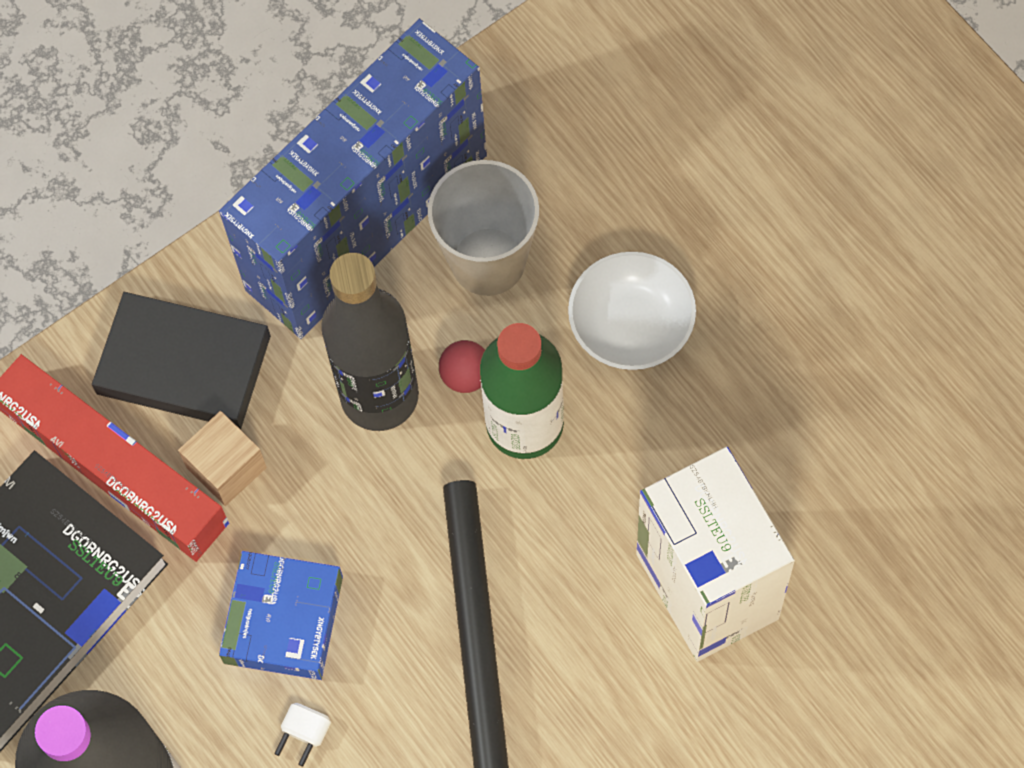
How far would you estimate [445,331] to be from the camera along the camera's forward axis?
1905 millimetres

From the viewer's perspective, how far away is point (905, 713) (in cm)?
179.1

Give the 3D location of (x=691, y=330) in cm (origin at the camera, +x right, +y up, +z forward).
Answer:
(13.4, 4.0, 187.4)

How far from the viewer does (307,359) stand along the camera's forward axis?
190.0 centimetres

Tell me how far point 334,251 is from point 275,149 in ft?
2.71

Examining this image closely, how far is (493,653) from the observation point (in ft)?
5.89

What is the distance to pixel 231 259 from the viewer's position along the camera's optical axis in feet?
6.34

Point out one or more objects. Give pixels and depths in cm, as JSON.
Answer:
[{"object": "box", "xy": [281, 615], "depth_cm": 180.1}, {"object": "ball", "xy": [461, 366], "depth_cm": 185.3}]

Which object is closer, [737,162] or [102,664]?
[102,664]

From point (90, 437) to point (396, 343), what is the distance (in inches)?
10.01

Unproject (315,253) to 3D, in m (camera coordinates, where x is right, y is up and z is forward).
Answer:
(-0.142, 0.094, 1.810)

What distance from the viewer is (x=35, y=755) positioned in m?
1.52

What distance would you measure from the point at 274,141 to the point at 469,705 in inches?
39.89

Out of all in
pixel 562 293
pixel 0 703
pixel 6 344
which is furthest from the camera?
pixel 6 344

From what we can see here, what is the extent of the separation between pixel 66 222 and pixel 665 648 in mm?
1054

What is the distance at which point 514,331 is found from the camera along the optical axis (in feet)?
5.67

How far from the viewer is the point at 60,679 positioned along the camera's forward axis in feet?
5.95

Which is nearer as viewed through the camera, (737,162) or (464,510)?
(464,510)
